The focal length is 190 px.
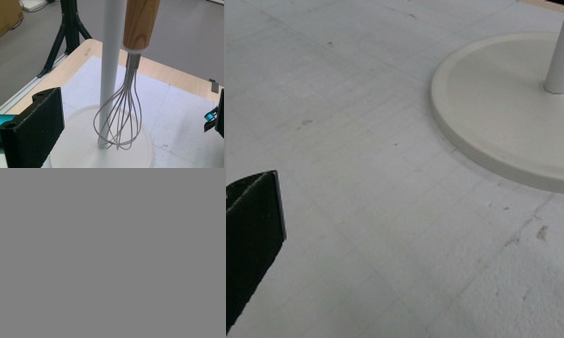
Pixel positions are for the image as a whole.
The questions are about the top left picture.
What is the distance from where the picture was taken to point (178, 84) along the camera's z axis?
1.801 ft

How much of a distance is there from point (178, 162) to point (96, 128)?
18.7 cm

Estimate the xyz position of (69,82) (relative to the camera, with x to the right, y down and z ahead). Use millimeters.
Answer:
(-113, -4, 507)

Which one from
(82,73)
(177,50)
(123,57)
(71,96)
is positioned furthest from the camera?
(177,50)

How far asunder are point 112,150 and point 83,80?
0.21m

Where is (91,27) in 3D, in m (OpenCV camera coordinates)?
(-0.190, -0.532, 1.803)

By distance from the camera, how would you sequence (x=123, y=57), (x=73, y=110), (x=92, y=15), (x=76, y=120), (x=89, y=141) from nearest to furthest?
(x=89, y=141)
(x=76, y=120)
(x=73, y=110)
(x=123, y=57)
(x=92, y=15)

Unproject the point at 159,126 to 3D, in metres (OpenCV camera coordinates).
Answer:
(0.111, 0.101, 0.433)

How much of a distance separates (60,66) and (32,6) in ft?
5.43

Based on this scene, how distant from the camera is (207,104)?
0.49 meters

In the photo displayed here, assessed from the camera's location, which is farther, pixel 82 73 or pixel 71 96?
pixel 82 73

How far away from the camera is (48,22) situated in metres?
1.83

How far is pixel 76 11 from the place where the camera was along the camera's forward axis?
1.29m

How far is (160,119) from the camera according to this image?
0.45 m

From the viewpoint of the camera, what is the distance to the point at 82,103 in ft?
1.52

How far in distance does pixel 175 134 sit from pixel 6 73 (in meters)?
1.30

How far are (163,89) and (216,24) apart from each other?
1909 mm

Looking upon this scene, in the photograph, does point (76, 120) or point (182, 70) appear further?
point (182, 70)

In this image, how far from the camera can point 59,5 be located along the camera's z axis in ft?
6.74

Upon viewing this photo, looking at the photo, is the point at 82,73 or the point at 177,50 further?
the point at 177,50

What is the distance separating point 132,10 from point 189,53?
1.65 meters

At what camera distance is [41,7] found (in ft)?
6.53

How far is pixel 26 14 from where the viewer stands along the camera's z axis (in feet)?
6.21
